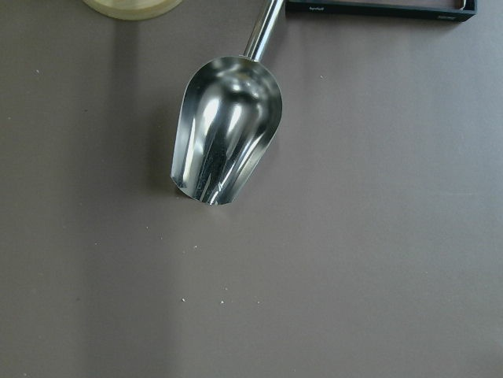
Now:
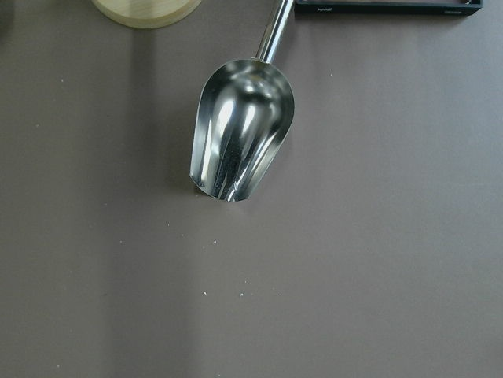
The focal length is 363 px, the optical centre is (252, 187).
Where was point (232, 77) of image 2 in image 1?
[218, 75]
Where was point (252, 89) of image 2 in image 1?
[239, 88]
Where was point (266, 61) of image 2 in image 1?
[254, 60]
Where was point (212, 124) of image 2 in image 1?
[196, 122]
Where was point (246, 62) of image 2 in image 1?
[233, 60]
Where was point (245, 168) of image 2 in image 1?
[229, 171]
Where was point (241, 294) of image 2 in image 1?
[222, 302]
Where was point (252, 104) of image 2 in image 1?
[238, 103]
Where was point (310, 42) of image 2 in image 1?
[300, 42]
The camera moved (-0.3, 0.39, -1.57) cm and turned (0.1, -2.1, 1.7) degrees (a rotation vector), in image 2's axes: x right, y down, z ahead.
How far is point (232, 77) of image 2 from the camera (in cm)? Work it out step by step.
In image 1: (218, 75)
Lens distortion: small
With the camera's turn undone = (218, 75) rotated by (-0.1, 2.1, -1.7) degrees = (228, 77)
Parallax in x = 228 − 232 = -4 px, too small to triangulate
Estimated depth ≈ 37.1 cm
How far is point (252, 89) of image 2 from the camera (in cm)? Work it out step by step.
In image 1: (239, 88)
Lens distortion: small
With the camera's turn undone = (239, 88) rotated by (-0.1, 2.1, -1.7) degrees = (249, 89)
Parallax in x = 249 − 252 = -3 px, too small to triangulate
Estimated depth ≈ 37.9 cm
